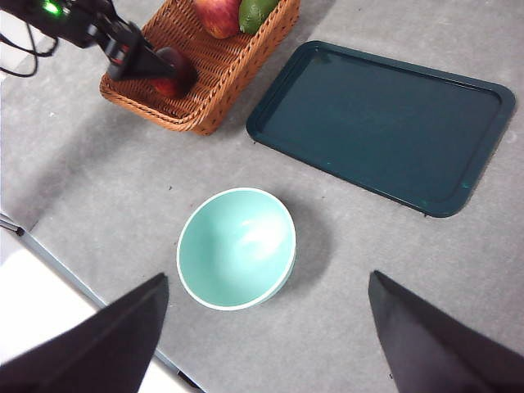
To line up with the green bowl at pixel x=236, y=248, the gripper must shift left.
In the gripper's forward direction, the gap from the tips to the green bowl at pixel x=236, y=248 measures 252 millimetres.
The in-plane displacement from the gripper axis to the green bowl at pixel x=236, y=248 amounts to 36 millimetres left and 129 millimetres down.
